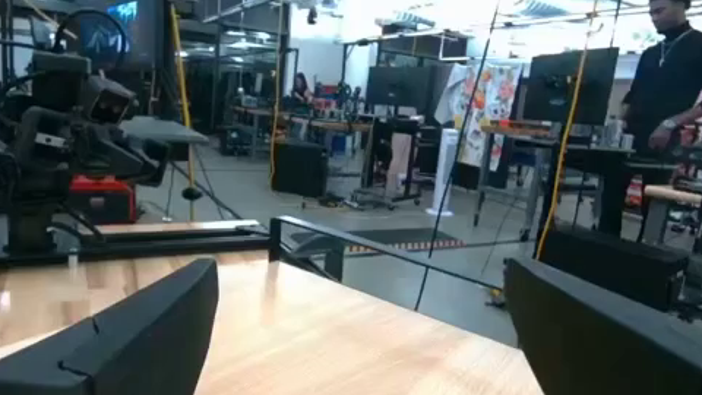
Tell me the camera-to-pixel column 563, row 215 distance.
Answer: 2.85 m
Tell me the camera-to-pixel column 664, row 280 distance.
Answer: 2.29 m
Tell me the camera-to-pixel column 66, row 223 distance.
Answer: 0.75 m
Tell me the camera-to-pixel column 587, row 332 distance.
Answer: 0.08 m
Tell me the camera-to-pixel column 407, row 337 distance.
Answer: 0.56 m
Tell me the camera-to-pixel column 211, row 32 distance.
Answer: 5.08 m
